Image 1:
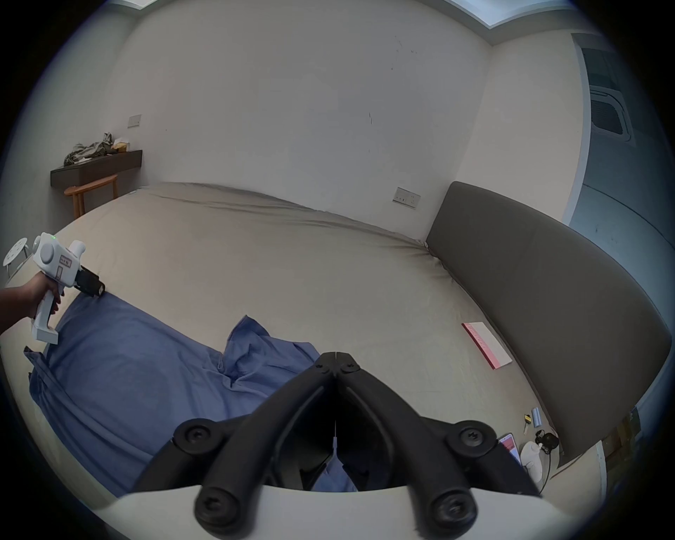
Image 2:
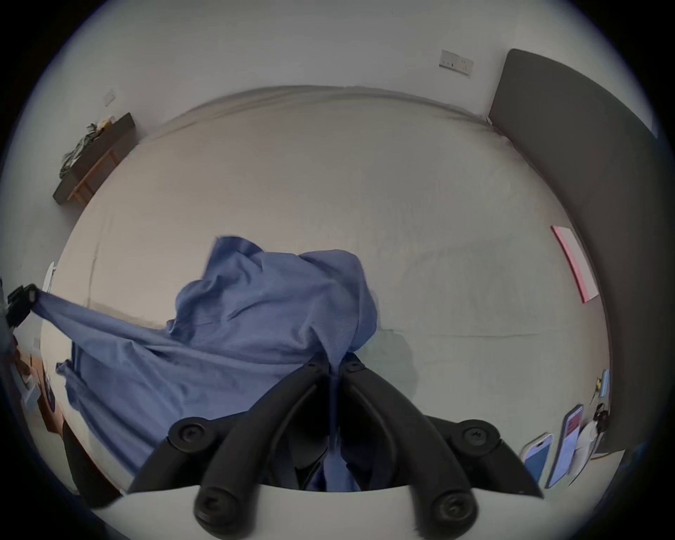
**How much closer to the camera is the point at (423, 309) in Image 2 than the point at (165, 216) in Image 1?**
40.0 centimeters.

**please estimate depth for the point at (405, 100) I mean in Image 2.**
Approximately 60.8 centimeters.

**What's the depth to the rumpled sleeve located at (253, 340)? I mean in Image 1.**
Approximately 32.6 centimeters.

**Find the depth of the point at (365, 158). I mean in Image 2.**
Approximately 34.6 centimeters.

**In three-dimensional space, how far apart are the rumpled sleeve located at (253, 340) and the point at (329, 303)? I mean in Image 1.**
Approximately 23.3 centimeters.

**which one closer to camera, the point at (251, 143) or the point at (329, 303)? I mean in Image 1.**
The point at (329, 303).

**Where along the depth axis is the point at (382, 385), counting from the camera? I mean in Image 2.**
Approximately 7.5 centimeters.

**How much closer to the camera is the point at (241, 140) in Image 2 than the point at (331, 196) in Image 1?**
77.8 centimeters.

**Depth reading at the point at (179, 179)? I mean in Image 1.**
Approximately 101.3 centimeters.

